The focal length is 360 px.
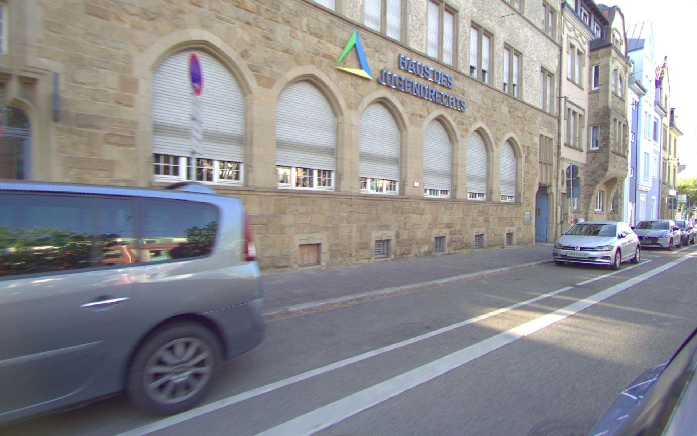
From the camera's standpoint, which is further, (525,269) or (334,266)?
(525,269)

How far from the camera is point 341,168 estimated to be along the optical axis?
9810mm

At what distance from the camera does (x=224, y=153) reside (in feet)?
25.9

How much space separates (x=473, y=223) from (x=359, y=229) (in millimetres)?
5978

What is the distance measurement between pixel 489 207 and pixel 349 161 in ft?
25.1

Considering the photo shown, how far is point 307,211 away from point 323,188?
1.02 metres

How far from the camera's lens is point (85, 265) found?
7.78 feet

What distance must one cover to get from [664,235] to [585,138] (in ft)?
23.4

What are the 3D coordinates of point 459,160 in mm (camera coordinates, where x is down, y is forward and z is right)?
(-1888, 13346, 4266)

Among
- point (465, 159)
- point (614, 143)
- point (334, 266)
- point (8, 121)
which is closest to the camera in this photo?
point (8, 121)

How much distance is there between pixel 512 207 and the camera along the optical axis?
1606 centimetres

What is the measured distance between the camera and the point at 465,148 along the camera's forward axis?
13.6 meters

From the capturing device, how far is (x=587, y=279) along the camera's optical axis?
28.8 feet

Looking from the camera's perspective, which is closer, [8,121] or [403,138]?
[8,121]

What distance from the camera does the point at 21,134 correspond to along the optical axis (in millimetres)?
5867

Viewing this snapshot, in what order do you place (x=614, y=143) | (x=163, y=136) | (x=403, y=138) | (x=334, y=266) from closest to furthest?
(x=163, y=136)
(x=334, y=266)
(x=403, y=138)
(x=614, y=143)

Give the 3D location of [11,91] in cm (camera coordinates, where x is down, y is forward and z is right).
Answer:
(-184, 562, -519)

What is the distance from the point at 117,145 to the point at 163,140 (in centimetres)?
90

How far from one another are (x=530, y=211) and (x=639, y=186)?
66.2 feet

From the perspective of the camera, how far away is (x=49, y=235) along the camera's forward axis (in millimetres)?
2304

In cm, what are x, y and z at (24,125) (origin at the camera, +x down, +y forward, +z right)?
(-138, 589, -522)

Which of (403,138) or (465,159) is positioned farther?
(465,159)

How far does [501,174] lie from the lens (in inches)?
605
